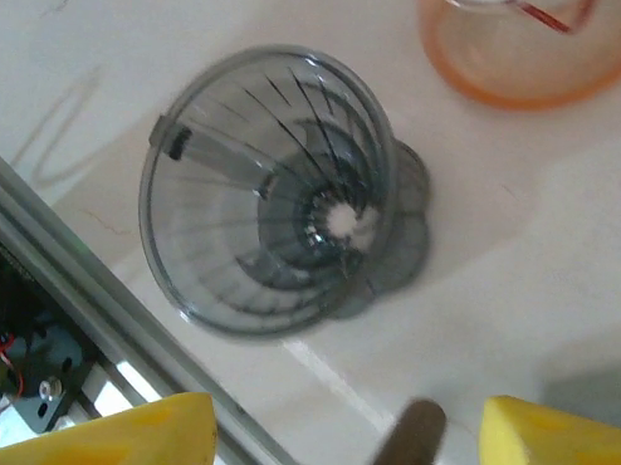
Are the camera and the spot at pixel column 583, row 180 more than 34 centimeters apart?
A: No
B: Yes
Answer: A
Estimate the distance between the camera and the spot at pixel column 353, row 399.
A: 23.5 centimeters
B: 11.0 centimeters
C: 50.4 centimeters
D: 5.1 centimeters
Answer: A
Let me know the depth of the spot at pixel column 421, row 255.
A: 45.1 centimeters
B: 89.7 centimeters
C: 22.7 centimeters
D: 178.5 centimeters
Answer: C
